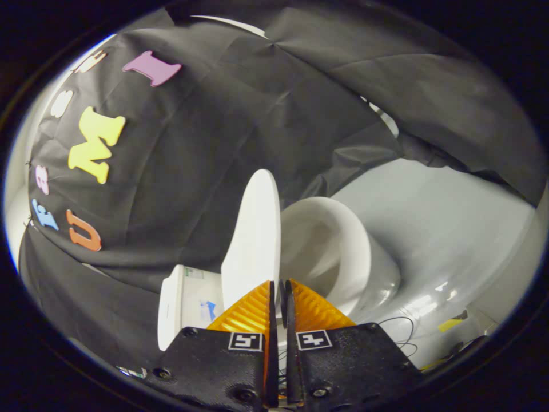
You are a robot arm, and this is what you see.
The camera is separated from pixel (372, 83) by 37.7 cm.
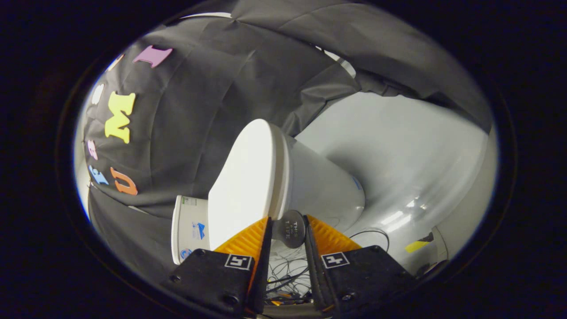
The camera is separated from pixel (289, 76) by 68.0 cm.
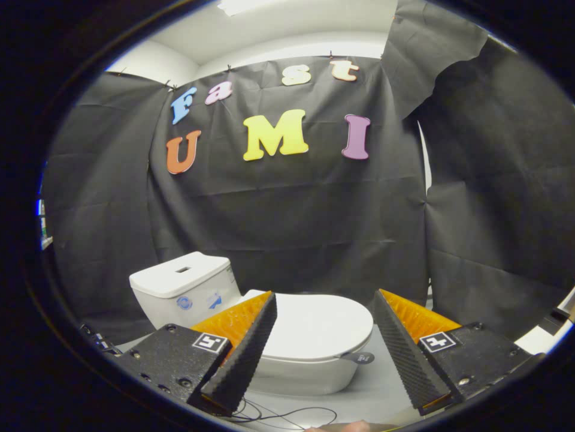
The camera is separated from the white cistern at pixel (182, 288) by 43.1 cm.
